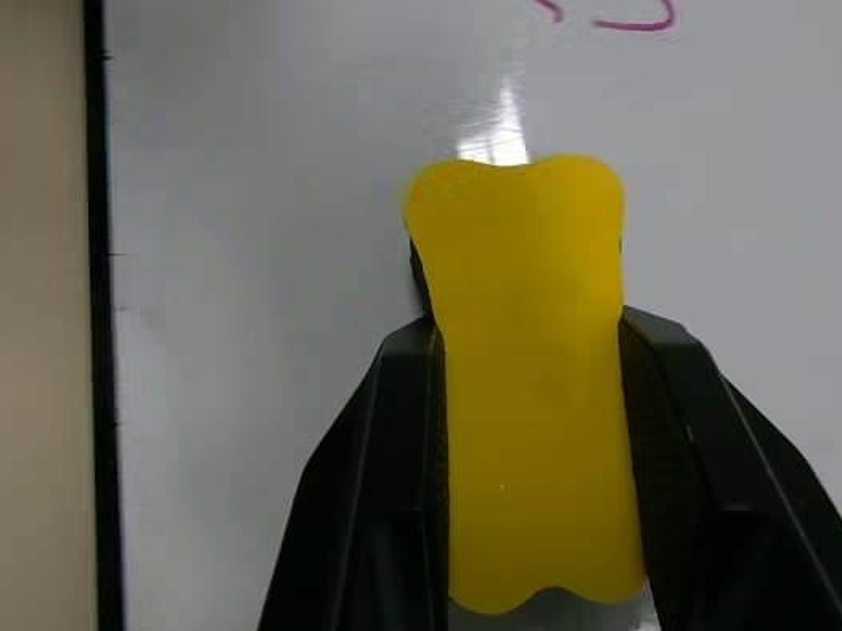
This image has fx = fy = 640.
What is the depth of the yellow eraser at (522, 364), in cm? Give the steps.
True size ≈ 6.2 cm
Edge pixels: (512, 166), (535, 592)
Apparent size = √((535 − 512)² + (592 − 166)²) = 427 px
Depth = focal length × true size / apparent size = 640 × 6.2 / 427 = 9.3 cm
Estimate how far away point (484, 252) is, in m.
0.10
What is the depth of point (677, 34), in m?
0.15
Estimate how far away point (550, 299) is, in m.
0.09
